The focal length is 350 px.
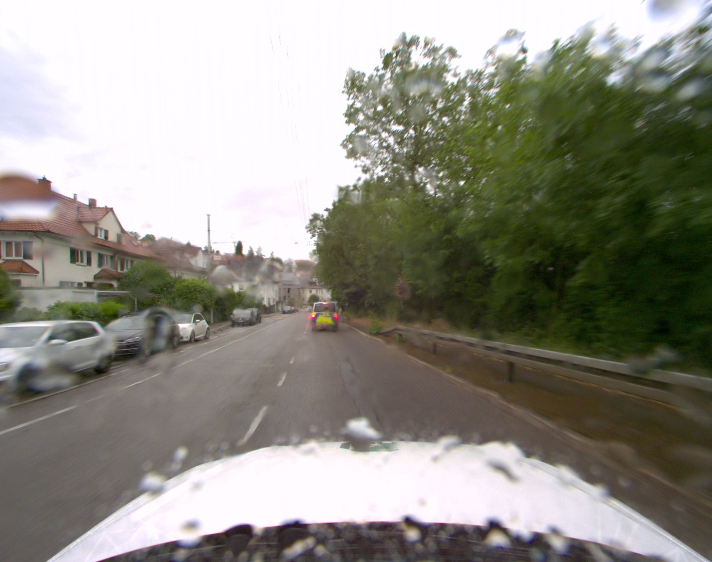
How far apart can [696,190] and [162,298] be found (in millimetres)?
35764

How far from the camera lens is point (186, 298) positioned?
1150 inches

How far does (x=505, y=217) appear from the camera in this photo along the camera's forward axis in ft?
31.7

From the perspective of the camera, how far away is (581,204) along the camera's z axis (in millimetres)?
6647

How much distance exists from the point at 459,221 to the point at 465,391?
5.58 meters

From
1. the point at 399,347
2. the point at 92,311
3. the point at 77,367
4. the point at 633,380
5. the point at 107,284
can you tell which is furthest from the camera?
the point at 107,284

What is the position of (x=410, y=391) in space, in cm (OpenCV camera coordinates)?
(97, 194, 609)

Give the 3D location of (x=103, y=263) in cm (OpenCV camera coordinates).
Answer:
(-2372, -157, 3396)

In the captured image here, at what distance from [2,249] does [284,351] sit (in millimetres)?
26928

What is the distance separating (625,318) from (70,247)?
36.3 m

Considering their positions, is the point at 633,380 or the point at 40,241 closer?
the point at 633,380

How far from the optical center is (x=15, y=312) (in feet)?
39.0

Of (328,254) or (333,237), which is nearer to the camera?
(333,237)

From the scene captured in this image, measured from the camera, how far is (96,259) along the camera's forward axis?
1287 inches

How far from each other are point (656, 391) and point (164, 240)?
61694mm

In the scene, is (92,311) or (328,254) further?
(328,254)

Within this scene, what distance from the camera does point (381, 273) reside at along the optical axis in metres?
25.3

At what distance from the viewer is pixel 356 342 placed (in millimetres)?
15273

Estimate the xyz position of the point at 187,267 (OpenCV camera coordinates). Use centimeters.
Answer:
(-2508, -184, 5346)

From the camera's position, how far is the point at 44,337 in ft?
24.9

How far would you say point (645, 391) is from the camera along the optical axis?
3.36 meters

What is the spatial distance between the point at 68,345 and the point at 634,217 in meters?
11.7

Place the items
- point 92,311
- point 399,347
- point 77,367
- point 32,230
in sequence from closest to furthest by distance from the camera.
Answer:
point 77,367 < point 399,347 < point 92,311 < point 32,230
